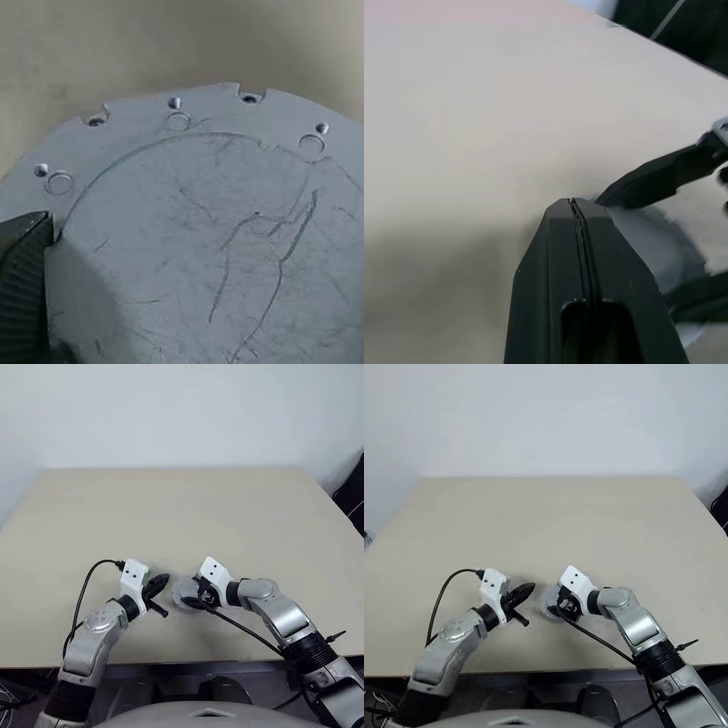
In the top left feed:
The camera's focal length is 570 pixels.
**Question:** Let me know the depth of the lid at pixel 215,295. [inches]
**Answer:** 3.5in

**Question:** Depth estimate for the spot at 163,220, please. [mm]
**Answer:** 97mm

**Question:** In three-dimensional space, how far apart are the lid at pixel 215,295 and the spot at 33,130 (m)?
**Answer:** 0.074m

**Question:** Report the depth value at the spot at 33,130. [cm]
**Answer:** 14.2cm

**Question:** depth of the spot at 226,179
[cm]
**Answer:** 10.1cm

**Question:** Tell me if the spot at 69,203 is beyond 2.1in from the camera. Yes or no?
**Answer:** yes

